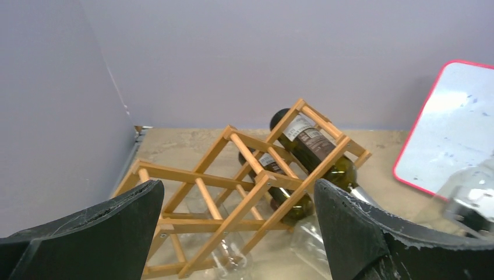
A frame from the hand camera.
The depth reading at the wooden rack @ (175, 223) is 31.8 centimetres.
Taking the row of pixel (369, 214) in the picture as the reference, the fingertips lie above it.
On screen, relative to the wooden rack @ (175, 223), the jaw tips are higher.
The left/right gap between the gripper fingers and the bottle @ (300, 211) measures 10.2 centimetres right.
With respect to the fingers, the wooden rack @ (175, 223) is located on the left.
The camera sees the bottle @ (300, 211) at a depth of 47.0 centimetres.
